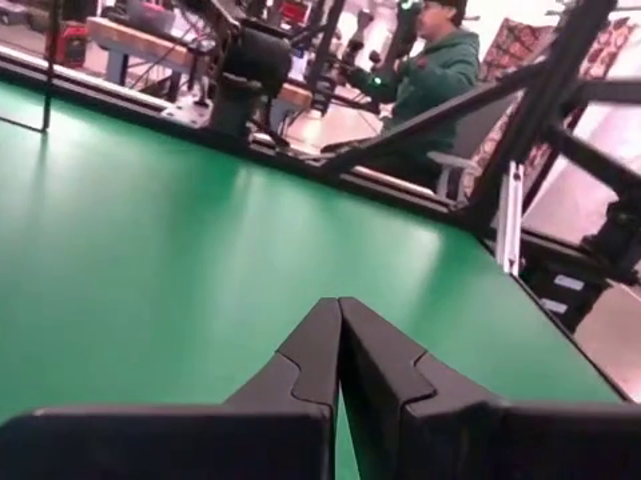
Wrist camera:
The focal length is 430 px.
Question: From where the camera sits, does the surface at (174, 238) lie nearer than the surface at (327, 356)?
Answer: nope

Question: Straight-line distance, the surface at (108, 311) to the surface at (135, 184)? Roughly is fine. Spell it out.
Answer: eighteen centimetres

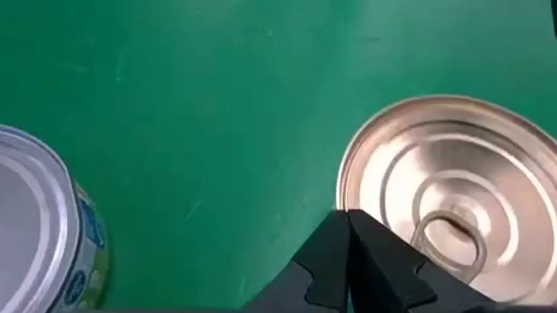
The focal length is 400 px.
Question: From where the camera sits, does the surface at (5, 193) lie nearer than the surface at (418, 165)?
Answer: yep

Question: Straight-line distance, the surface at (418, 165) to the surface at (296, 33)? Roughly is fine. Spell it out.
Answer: nine centimetres

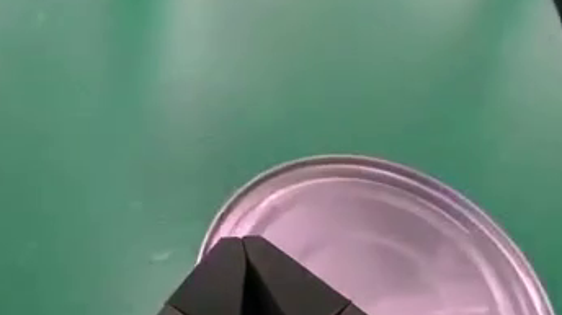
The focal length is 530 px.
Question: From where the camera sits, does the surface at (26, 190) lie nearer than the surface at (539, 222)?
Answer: yep

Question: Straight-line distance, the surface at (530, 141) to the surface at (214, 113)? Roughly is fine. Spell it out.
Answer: twelve centimetres

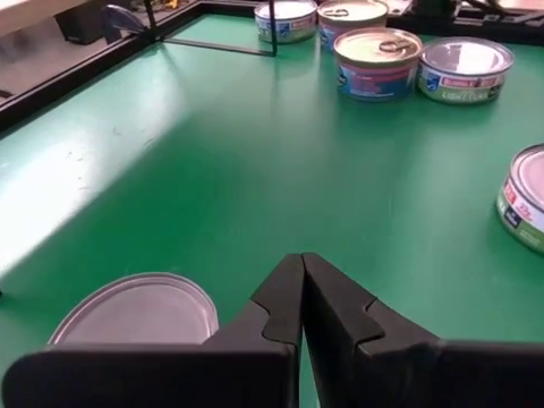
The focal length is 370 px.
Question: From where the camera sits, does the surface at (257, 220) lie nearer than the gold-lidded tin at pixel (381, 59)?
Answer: yep

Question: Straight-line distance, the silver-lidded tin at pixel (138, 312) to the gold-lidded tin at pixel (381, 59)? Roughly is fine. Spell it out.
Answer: thirty centimetres

